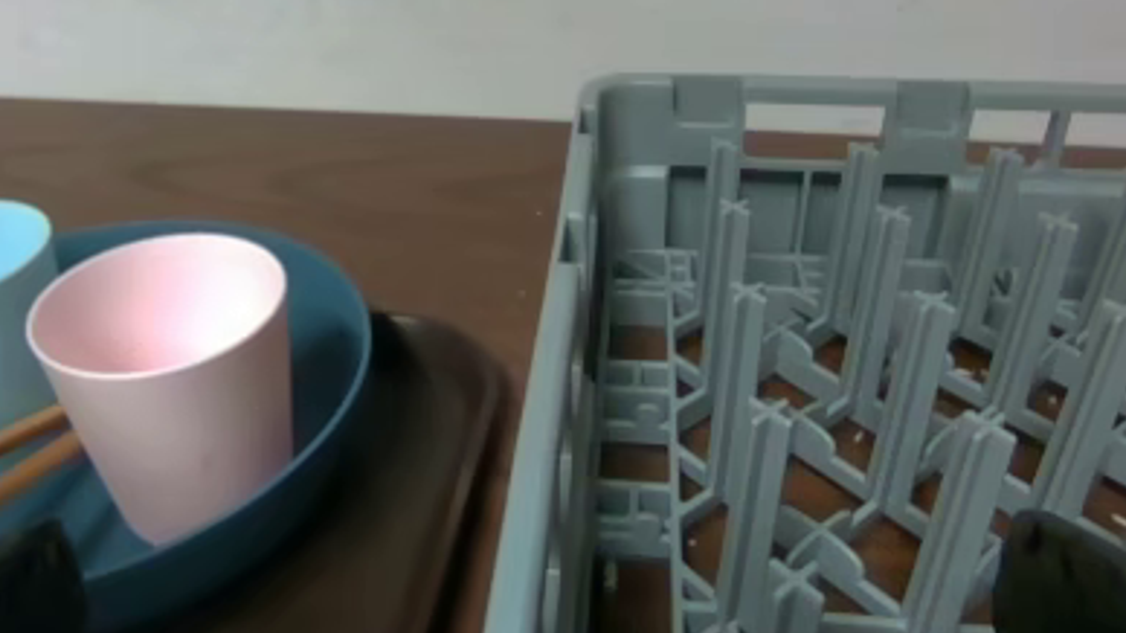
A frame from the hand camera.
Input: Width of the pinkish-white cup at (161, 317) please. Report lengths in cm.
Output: 6.7
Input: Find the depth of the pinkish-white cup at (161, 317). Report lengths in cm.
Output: 31.2
